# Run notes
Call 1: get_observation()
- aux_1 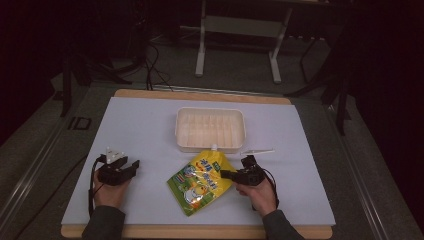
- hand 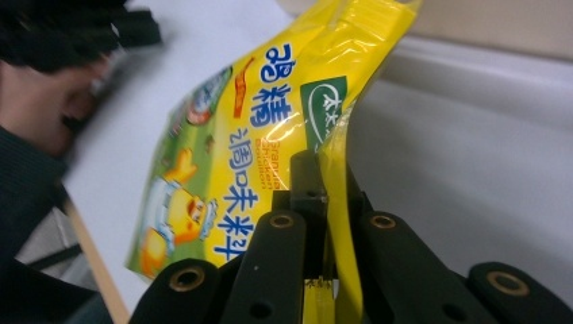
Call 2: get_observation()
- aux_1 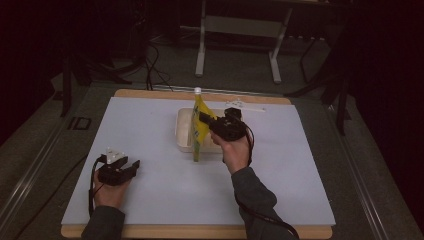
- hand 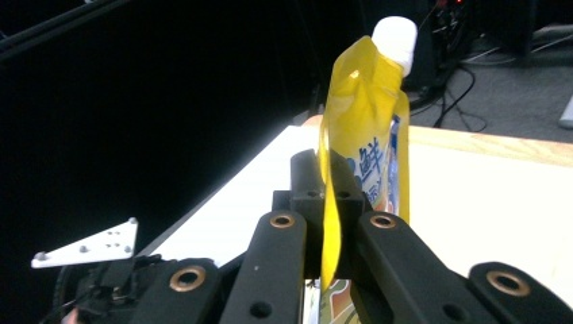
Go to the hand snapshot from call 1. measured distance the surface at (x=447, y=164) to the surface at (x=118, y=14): 32 centimetres.
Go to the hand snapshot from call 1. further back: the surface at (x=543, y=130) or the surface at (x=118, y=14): The surface at (x=118, y=14).
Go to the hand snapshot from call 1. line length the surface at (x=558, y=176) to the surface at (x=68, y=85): 36 centimetres.
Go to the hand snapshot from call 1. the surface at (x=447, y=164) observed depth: 14 centimetres.
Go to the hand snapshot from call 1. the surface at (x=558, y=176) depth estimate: 12 centimetres.
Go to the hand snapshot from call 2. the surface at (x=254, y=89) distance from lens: 124 centimetres.
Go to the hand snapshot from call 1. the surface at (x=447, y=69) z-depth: 16 centimetres.
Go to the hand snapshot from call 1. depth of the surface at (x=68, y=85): 27 centimetres.
